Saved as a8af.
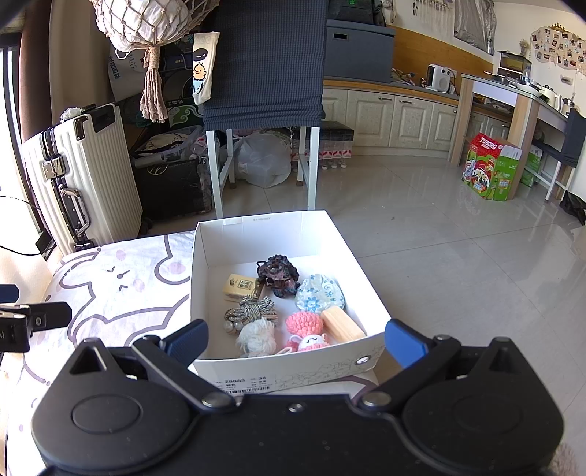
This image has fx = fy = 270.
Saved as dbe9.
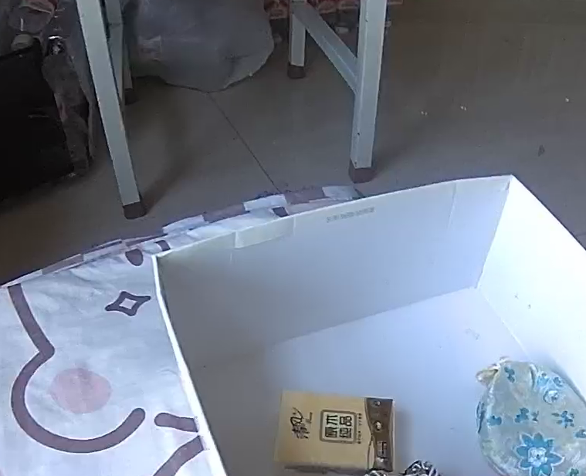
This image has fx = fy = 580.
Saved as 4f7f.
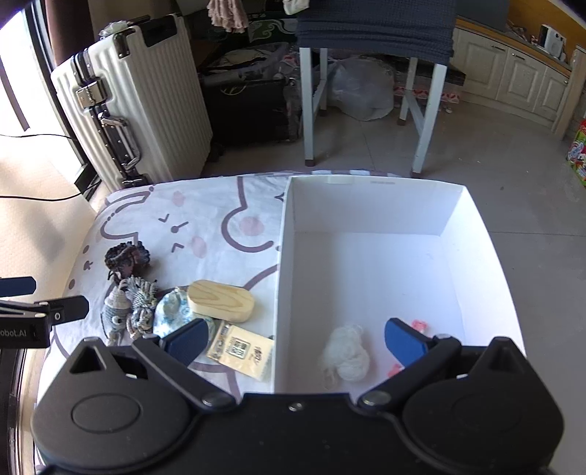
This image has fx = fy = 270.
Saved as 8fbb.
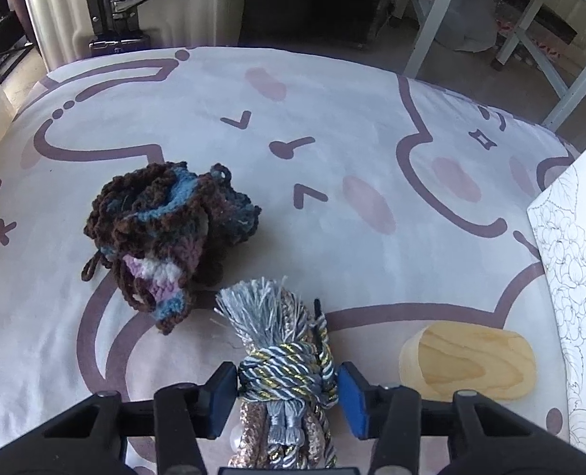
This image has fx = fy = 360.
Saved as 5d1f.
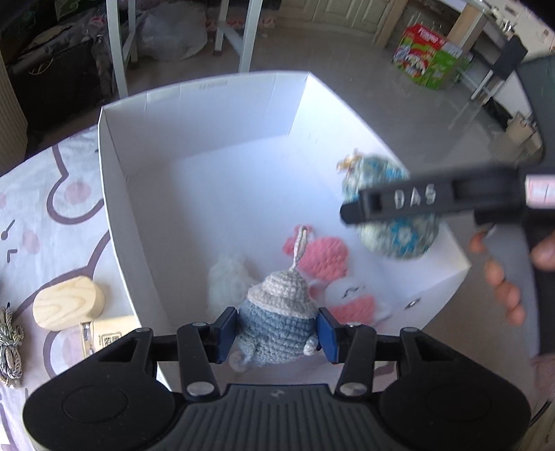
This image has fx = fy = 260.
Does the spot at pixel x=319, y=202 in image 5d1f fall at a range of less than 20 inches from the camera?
yes
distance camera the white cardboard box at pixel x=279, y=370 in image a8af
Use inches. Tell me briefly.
Depth: 12.5 inches.
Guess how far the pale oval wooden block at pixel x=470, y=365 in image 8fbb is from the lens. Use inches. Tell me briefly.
6.6 inches.
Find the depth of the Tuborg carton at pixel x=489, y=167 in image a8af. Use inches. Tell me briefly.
It's about 48.9 inches away.
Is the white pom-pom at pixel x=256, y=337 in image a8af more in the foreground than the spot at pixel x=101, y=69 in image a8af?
yes
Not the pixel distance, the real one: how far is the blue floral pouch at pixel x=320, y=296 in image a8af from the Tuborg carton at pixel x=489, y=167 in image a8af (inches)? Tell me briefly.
roughly 56.5 inches
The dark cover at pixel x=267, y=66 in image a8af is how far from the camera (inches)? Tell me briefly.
25.0 inches from the camera.
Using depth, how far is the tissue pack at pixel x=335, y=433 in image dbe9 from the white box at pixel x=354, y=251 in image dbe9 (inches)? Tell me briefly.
4.8 inches
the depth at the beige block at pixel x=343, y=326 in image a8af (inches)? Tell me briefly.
Roughly 16.6 inches from the viewpoint.
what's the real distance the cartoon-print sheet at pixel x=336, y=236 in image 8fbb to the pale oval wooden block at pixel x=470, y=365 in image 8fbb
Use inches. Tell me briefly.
Just about 4.4 inches.
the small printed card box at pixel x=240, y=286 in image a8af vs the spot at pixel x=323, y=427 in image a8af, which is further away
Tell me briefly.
The small printed card box at pixel x=240, y=286 in image a8af is farther.
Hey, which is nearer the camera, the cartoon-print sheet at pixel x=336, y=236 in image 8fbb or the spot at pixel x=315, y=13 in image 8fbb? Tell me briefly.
Looks like the cartoon-print sheet at pixel x=336, y=236 in image 8fbb.
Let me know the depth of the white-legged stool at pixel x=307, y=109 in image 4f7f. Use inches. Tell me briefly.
I'd say 25.9 inches.
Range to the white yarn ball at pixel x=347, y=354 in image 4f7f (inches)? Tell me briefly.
Roughly 11.1 inches from the viewpoint.
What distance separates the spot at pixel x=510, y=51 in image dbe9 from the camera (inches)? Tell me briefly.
The camera is 50.5 inches from the spot at pixel x=510, y=51 in image dbe9.
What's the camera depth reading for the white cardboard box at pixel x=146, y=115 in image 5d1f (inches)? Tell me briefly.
Approximately 8.9 inches.
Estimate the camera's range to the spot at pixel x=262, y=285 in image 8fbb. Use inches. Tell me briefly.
About 6.1 inches.
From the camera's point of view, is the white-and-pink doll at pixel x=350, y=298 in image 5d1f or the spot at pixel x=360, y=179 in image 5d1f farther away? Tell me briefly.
I think the white-and-pink doll at pixel x=350, y=298 in image 5d1f.
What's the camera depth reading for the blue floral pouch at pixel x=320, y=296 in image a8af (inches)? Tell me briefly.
19.0 inches or so.
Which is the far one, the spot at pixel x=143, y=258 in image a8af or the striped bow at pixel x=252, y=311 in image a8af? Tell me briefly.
I think the spot at pixel x=143, y=258 in image a8af.
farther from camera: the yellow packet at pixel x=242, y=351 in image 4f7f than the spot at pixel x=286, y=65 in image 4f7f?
no
